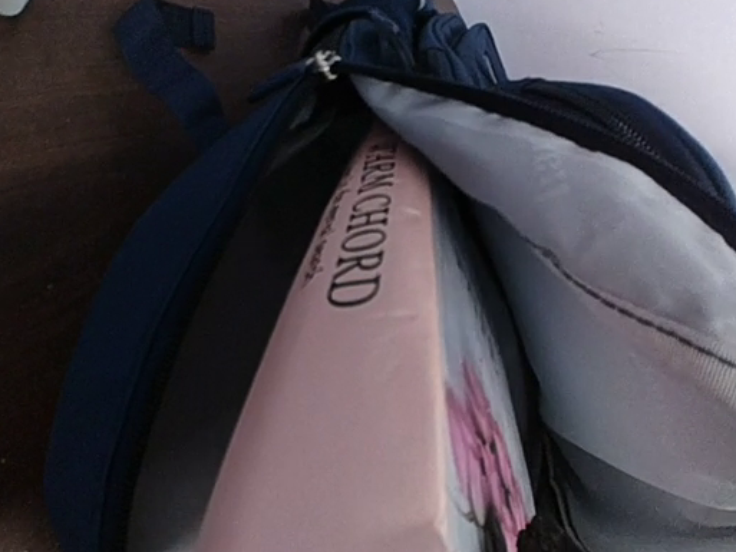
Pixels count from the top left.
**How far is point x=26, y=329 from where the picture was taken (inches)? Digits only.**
6

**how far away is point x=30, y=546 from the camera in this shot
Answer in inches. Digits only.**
5

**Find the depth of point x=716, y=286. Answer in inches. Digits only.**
3

